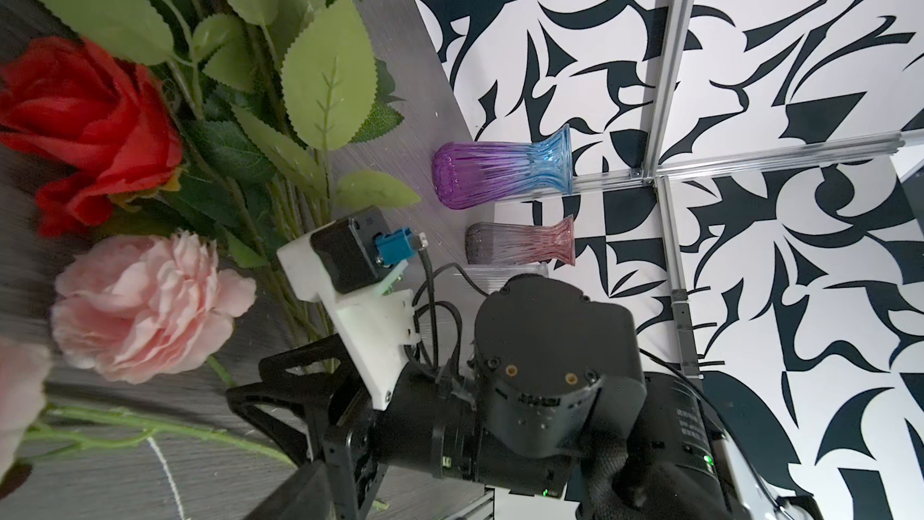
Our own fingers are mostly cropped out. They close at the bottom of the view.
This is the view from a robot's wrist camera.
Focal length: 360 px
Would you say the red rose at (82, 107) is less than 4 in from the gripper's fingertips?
Nope.
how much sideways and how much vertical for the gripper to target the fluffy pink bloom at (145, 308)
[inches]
Left: 5.8 in / up: 0.3 in.
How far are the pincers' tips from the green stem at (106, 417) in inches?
Around 8.2 in.
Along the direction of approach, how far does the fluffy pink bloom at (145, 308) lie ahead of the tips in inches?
Around 3.0 in.
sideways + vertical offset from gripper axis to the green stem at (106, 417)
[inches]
Left: 7.4 in / down: 1.9 in.
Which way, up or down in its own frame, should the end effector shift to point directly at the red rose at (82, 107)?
Up.
